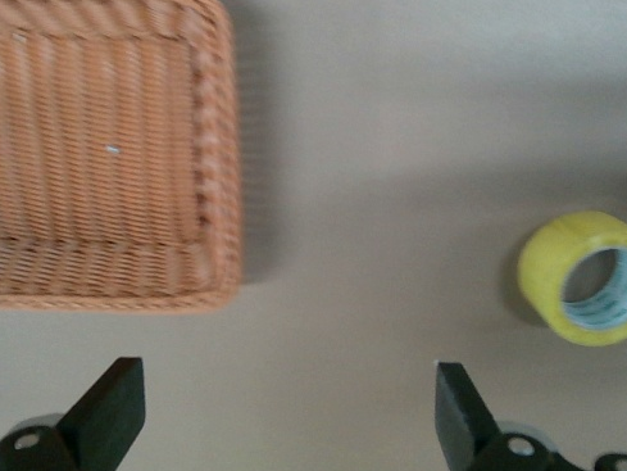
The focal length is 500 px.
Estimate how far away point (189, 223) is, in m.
0.43
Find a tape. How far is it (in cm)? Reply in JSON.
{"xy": [548, 265], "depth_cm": 41.4}
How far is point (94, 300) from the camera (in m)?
0.39
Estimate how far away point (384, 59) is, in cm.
39.7
